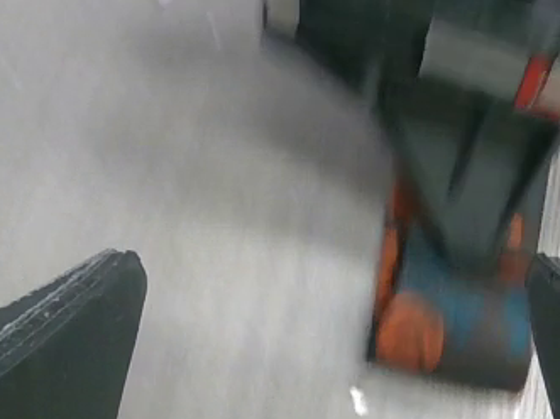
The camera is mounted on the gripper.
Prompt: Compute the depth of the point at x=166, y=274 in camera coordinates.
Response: about 27.7 centimetres

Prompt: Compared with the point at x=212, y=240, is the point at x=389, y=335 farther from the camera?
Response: no

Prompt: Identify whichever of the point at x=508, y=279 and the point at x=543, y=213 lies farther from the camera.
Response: the point at x=543, y=213

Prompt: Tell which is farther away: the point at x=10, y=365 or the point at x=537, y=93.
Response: the point at x=537, y=93

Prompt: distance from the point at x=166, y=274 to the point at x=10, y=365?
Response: about 18.2 centimetres

